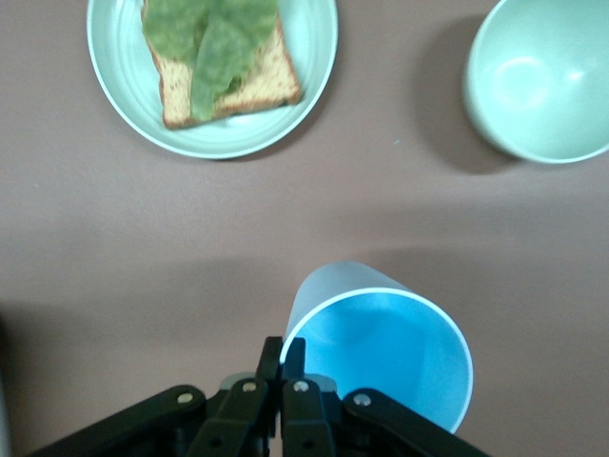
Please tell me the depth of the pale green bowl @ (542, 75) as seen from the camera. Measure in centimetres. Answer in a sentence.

It's 30.9 centimeters away.

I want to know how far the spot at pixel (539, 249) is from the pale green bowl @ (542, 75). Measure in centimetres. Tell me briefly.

Around 15.1 centimeters, point to point.

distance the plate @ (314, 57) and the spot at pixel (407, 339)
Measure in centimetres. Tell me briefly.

Approximately 23.7 centimeters.

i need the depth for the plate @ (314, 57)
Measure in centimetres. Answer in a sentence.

Its depth is about 30.8 centimeters.

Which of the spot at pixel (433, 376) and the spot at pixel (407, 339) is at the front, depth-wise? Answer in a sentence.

The spot at pixel (433, 376) is in front.

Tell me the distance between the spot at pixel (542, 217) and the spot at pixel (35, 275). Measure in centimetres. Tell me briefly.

Approximately 46.6 centimeters.

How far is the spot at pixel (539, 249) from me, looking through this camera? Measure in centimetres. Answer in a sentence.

Its depth is about 33.3 centimeters.

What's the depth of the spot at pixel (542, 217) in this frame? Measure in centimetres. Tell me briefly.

33.0 centimeters, roughly.

